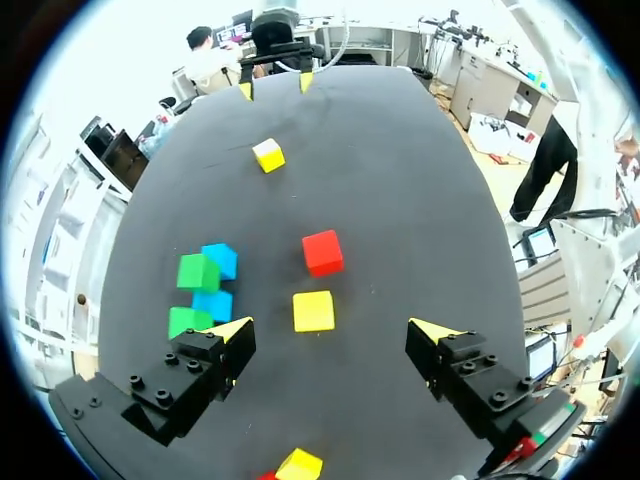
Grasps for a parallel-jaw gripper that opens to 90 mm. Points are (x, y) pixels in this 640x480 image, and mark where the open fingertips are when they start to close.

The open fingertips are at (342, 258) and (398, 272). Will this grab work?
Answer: No

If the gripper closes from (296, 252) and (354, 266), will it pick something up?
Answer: Yes

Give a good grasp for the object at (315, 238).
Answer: [[298, 264], [350, 251]]

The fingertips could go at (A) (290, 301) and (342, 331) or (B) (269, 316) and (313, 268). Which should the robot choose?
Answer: A

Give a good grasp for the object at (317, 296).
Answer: [[288, 317], [346, 309]]

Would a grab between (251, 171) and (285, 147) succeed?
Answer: Yes

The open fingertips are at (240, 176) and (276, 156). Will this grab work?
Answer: No

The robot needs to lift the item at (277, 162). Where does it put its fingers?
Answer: [[253, 168], [286, 150]]

